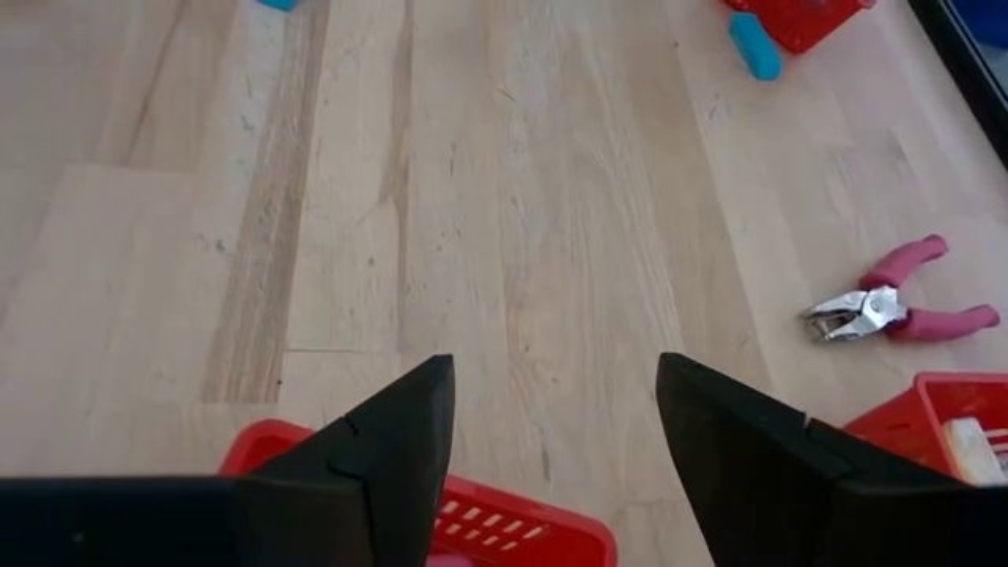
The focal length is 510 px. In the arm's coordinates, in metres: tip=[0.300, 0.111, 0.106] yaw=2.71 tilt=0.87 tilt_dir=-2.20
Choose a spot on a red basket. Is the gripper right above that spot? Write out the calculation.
Red basket: pixel (498, 528)
Where the gripper would land: (469, 457)
Error right in the image ≈ 0.005 m
Error up in the image ≈ -0.027 m
Image right, in the arm's axes = (cos(yaw), sin(yaw)) = (cos(2.71), sin(2.71)) = (-0.908, 0.418)
Image up, in the arm's axes = (-sin(yaw), cos(yaw)) = (-0.418, -0.908)
Move = error right * image right + error up * image up = 0.005 * (-0.908, 0.418) + (-0.027) * (-0.418, -0.908) = (0.007, 0.027) m
Target = tip + move = (0.300, 0.111) + (0.007, 0.027) = (0.307, 0.138) m
Distance to move = sqrt(0.007^2 + 0.027^2) = 0.028 m
Lined up (within 0.02 m)? 0.028 >= 0.02, so no
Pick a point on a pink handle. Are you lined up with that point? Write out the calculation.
Pink handle: pixel (893, 268)
Where the gripper would land: (469, 457)
Error right in the image ≈ 0.249 m
Error up in the image ≈ 0.117 m
Image right, in the arm's axes = (cos(yaw), sin(yaw)) = (cos(2.71), sin(2.71)) = (-0.908, 0.418)
Image up, in the arm's axes = (-sin(yaw), cos(yaw)) = (-0.418, -0.908)
Move = error right * image right + error up * image up = 0.249 * (-0.908, 0.418) + 0.117 * (-0.418, -0.908) = (-0.275, -0.002) m
Target = tip + move = (0.300, 0.111) + (-0.275, -0.002) = (0.025, 0.109) m
Distance to move = sqrt((-0.275)^2 + (-0.002)^2) = 0.275 m
Lined up (within 0.02 m)? 0.275 >= 0.02, so no
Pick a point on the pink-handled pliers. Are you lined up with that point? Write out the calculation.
Pink-handled pliers: pixel (867, 312)
Where the gripper would land: (469, 457)
Error right in the image ≈ 0.218 m
Error up in the image ≈ 0.085 m
Image right, in the arm's axes = (cos(yaw), sin(yaw)) = (cos(2.71), sin(2.71)) = (-0.908, 0.418)
Image up, in the arm's axes = (-sin(yaw), cos(yaw)) = (-0.418, -0.908)
Move = error right * image right + error up * image up = 0.218 * (-0.908, 0.418) + 0.085 * (-0.418, -0.908) = (-0.233, 0.014) m
Target = tip + move = (0.300, 0.111) + (-0.233, 0.014) = (0.067, 0.125) m
Distance to move = sqrt((-0.233)^2 + 0.014^2) = 0.233 m
Lined up (within 0.02 m)? 0.233 >= 0.02, so no
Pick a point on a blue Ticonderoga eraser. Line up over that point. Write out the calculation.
Blue Ticonderoga eraser: pixel (753, 44)
Where the gripper would land: (469, 457)
Error right in the image ≈ 0.200 m
Error up in the image ≈ 0.301 m
Image right, in the arm's axes = (cos(yaw), sin(yaw)) = (cos(2.71), sin(2.71)) = (-0.908, 0.418)
Image up, in the arm's axes = (-sin(yaw), cos(yaw)) = (-0.418, -0.908)
Move = error right * image right + error up * image up = 0.200 * (-0.908, 0.418) + 0.301 * (-0.418, -0.908) = (-0.307, -0.190) m
Target = tip + move = (0.300, 0.111) + (-0.307, -0.190) = (-0.007, -0.079) m
Distance to move = sqrt((-0.307)^2 + (-0.190)^2) = 0.361 m
Lined up to begin with (within 0.02 m)? 0.361 >= 0.02, so no
